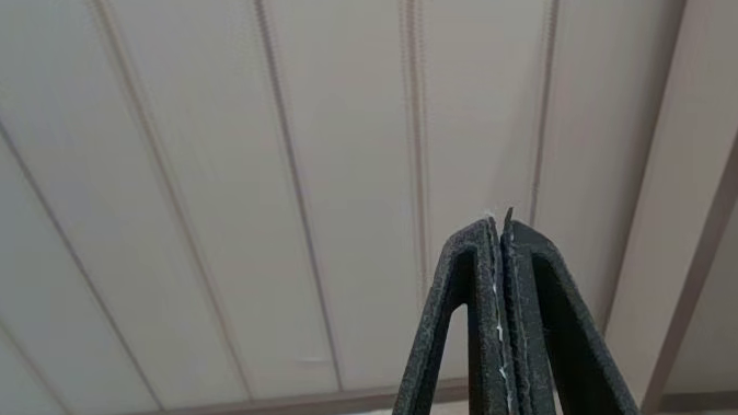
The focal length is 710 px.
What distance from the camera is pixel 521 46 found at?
618mm

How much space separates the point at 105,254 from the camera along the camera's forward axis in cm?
76.2

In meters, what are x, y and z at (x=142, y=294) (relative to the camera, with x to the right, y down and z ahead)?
(-0.247, 0.096, 0.806)

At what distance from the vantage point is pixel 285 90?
64.1cm

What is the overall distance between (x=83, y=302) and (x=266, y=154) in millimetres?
294

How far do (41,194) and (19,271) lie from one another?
11.6 centimetres

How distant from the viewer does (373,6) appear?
0.59 metres

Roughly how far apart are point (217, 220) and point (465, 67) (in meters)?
0.29

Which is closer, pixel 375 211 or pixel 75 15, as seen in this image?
pixel 75 15

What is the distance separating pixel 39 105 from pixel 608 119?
1.655 feet

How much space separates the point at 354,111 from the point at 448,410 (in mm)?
524

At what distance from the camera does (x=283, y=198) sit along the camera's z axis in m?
0.72

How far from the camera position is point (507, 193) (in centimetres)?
72.9

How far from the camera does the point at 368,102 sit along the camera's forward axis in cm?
65.2

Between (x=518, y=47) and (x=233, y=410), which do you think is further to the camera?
(x=233, y=410)

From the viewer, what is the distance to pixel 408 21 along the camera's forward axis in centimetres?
60.2

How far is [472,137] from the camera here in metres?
0.68

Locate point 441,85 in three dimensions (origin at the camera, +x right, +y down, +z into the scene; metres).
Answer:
(0.065, -0.107, 0.642)

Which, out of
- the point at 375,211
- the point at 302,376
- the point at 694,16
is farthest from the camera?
the point at 302,376

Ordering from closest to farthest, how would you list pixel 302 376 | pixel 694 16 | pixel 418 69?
pixel 694 16
pixel 418 69
pixel 302 376

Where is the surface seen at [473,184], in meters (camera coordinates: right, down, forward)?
(0.105, -0.023, 0.720)

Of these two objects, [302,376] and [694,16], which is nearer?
[694,16]

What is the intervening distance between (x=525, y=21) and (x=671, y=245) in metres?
0.24
